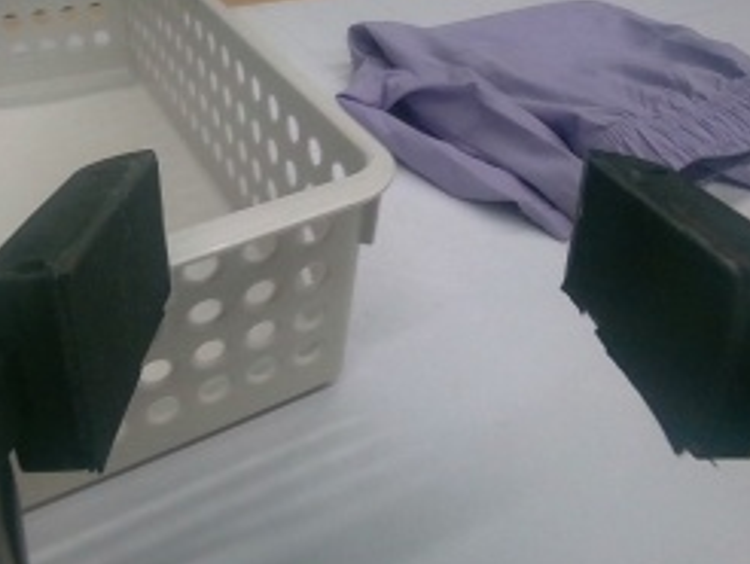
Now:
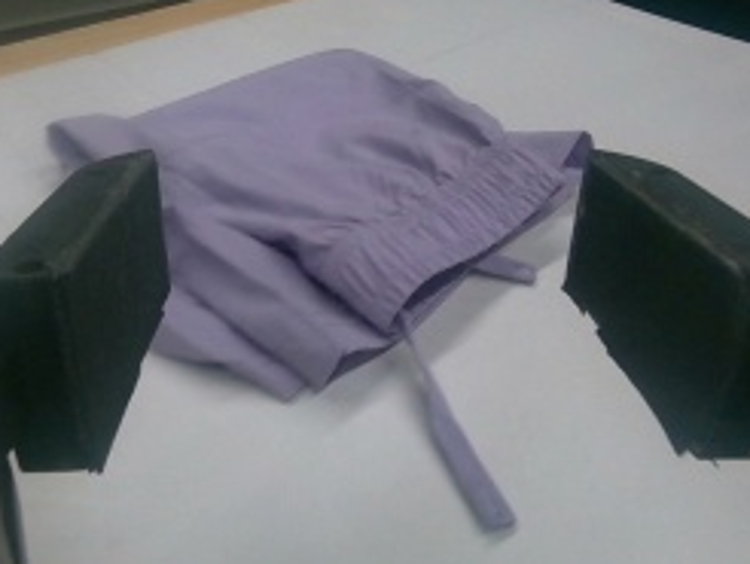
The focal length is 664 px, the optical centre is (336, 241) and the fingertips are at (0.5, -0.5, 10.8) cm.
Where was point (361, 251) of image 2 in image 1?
[637, 133]
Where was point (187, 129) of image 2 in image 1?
[469, 40]
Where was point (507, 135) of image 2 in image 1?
out of view
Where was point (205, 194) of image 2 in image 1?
[490, 84]
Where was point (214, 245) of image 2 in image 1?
[511, 115]
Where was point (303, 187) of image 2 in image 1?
[575, 89]
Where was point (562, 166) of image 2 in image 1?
out of view
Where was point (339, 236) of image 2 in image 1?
[617, 120]
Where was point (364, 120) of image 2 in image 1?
[617, 52]
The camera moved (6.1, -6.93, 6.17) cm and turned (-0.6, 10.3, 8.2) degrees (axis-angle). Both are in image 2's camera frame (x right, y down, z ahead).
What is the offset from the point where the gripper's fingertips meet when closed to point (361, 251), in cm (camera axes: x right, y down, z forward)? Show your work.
In image 1: (637, 133)
Lens distortion: small
With the camera's turn undone = (637, 133) rotated by (0.6, -10.3, -8.2) degrees = (486, 101)
Disparity in y = 101 - 251 = -150 px
Pixels from centre = 101 - 241 = -140 px
Depth = (focal length * move down - pixels from centre * move ahead) / disparity = (664 * (-6.93) - (-140) * 6.17) / (-150) = (-4601.52 - (-863.8)) / (-150) = -3737.72 / (-150) = 24.9 cm
Right of the camera = (x - centre x) * depth / focal length = (361 - 336) * 24.9 / 664 = 0.9 cm
Down from the camera = (y - centre y) * depth / focal length = (251 - 241) * 24.9 / 664 = 0.4 cm
Offset = (right, down, depth) - fingertips = (0.9, 0.4, 24.9) - (0.5, -0.5, 10.8) = (0.4, 0.9, 14.1) cm
Would closing now pinch that exact spot? no
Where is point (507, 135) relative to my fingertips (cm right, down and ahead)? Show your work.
In image 1: out of view, so can't triangulate
Depth ≈ 31.4 cm
Right of the camera = (x - centre x) * depth / focal length = (507 - 336) * 31.4 / 664 = 8.1 cm
Down from the camera = (y - centre y) * depth / focal length = (135 - 241) * 31.4 / 664 = -5.0 cm
Offset = (right, down, depth) - fingertips = (8.1, -5.0, 31.4) - (0.5, -0.5, 10.8) = (7.6, -4.5, 20.6) cm
Would closing now pinch that exact spot? no
